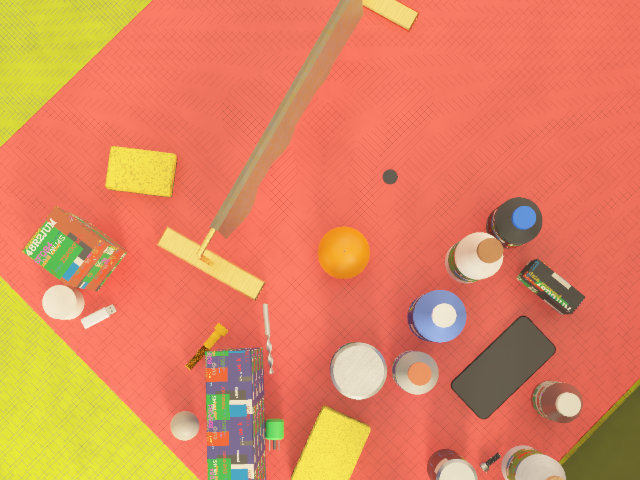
The ball seen at x=184, y=425 width?
=> 4 cm, roughly.
For the bottle seen at x=415, y=372, is its width over 2.7 cm?
=> Yes
how far away is the bottle seen at x=415, y=372 from the ball seen at x=184, y=425
=> 33 cm or so.
